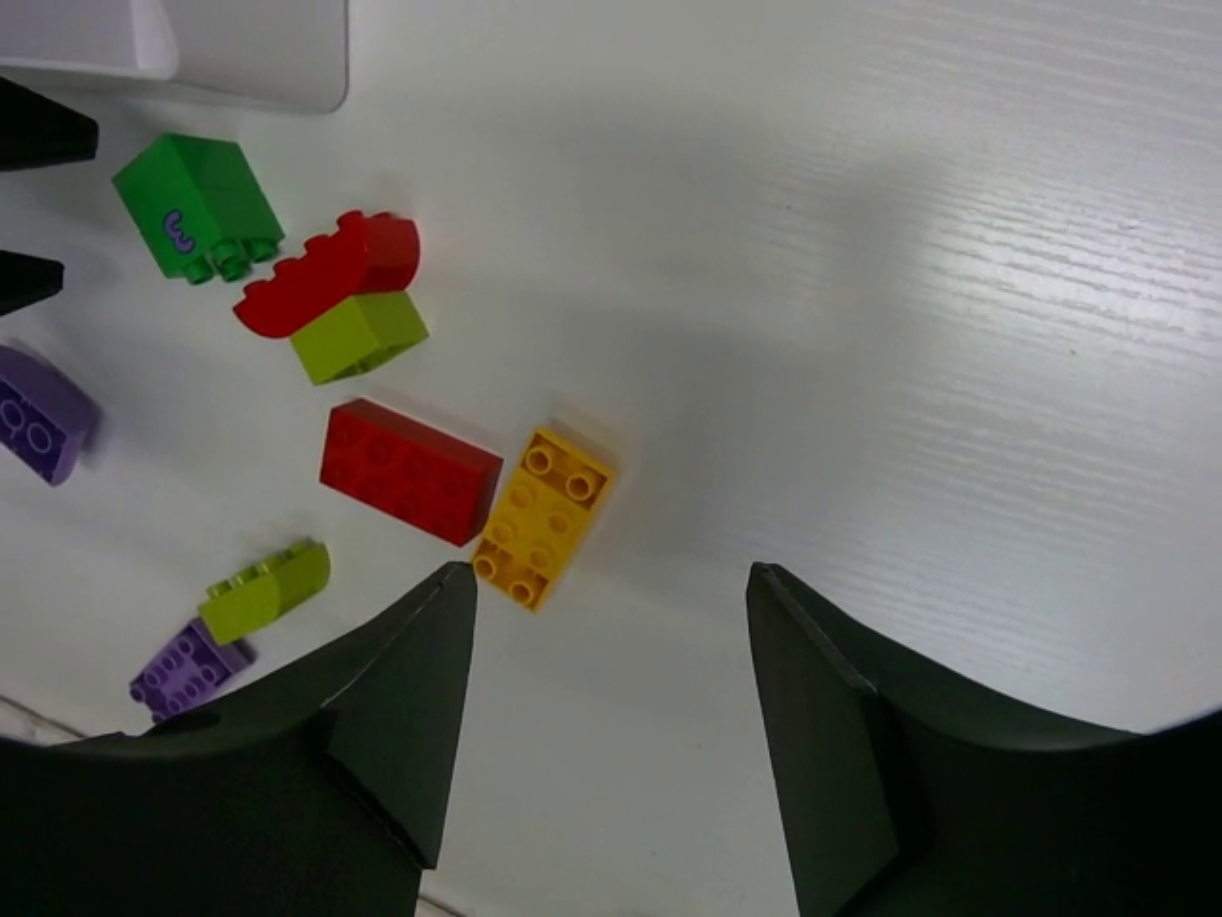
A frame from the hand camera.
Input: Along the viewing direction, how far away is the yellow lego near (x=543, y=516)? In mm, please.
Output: Approximately 258 millimeters.
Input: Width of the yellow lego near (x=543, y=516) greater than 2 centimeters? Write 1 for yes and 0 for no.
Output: 1
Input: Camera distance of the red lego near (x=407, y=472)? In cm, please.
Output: 27.0 centimeters.
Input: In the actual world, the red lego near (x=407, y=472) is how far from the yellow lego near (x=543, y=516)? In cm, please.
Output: They're about 5.3 centimeters apart.
